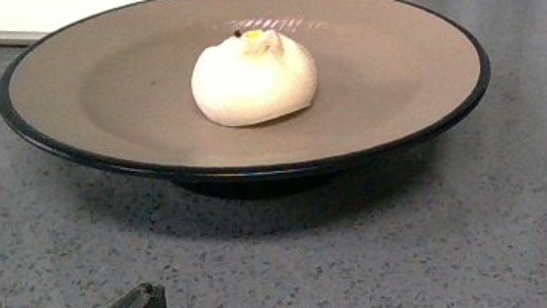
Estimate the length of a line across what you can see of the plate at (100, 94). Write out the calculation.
Physical span ≈ 21.2 cm
Edge pixels: (5, 118), (484, 54)
Apparent span = sqrt((484 - 5)^2 + (118 - 54)^2) = 483 px
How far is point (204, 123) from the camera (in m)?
0.31
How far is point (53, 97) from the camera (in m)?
0.28
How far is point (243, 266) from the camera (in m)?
0.24
